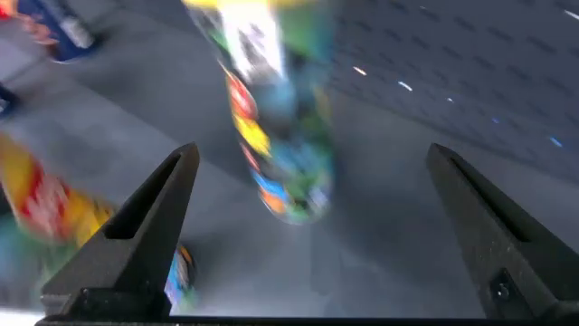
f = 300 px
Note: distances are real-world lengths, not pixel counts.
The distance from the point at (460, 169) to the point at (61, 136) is forty centimetres.
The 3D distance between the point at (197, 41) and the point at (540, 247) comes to forty-four centimetres.
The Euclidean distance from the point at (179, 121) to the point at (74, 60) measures twenty-one centimetres.
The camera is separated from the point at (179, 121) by thirty-four centimetres.
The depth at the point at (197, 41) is forty-two centimetres.
